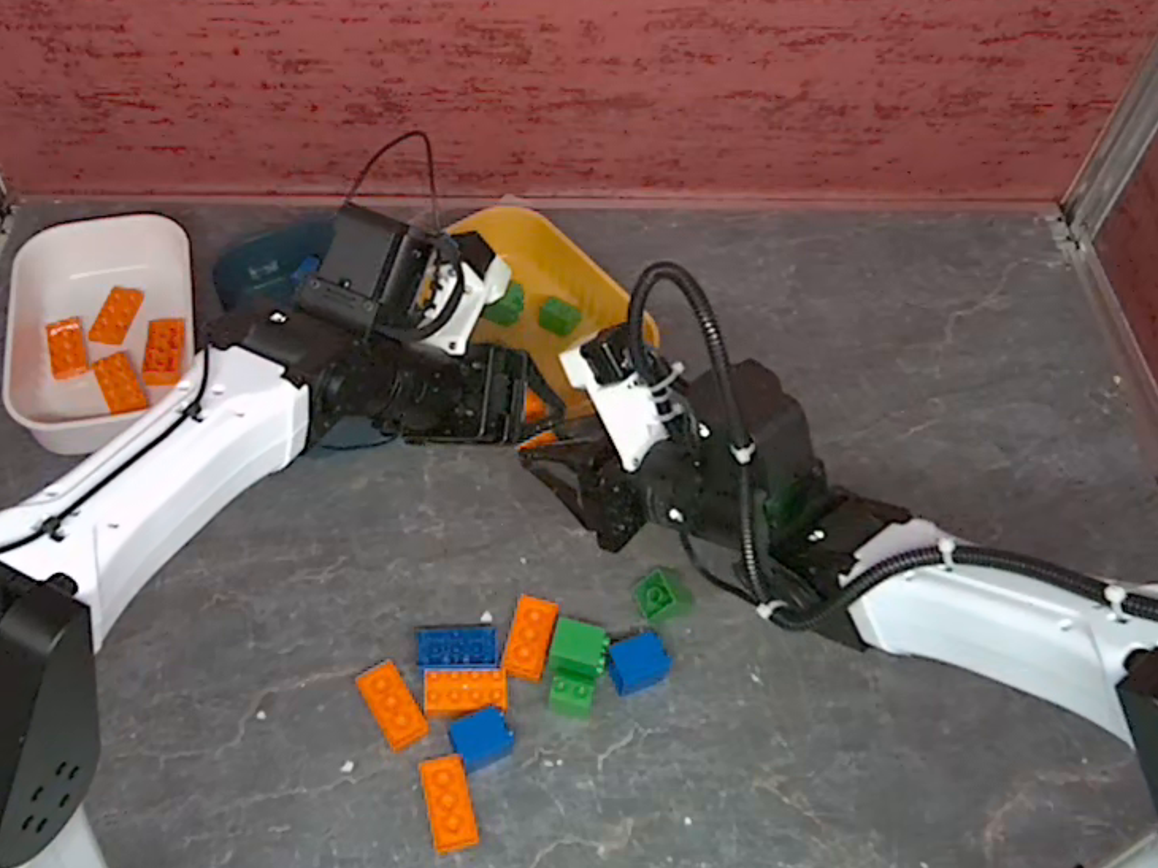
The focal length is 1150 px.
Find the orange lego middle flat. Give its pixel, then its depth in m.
(448, 691), 0.885 m
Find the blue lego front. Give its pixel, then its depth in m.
(486, 737), 0.878 m
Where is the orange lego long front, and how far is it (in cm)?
(446, 797), 84.7 cm
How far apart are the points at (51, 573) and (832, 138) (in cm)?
95.0
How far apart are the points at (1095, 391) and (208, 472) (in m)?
0.887
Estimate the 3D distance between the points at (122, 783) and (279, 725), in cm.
12.1
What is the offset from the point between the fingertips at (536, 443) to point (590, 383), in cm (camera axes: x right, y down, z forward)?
3.2, -5.1, -9.5
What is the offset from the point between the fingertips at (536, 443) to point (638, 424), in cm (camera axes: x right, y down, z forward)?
6.4, -2.3, -9.1
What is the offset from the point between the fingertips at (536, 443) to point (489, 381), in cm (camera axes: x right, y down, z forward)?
-3.6, -5.3, -10.6
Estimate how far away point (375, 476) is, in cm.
103.0
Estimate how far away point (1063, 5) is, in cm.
107.3
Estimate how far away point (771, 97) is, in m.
1.155
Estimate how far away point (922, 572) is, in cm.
60.6
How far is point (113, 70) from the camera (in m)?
1.144
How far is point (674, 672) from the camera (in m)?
0.916
